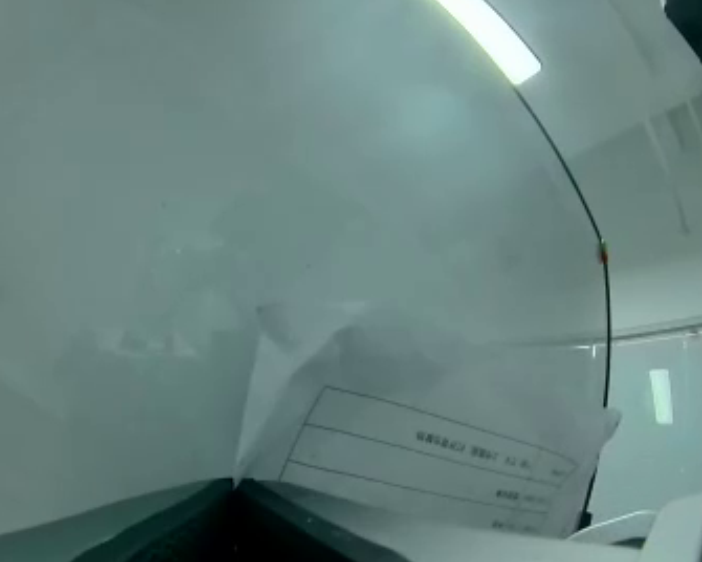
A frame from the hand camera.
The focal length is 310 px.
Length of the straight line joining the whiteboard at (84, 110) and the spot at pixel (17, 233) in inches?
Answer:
2.8 inches
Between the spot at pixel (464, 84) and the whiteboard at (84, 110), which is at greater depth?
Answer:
the spot at pixel (464, 84)
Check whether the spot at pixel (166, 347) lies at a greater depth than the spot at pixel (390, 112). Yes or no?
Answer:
no
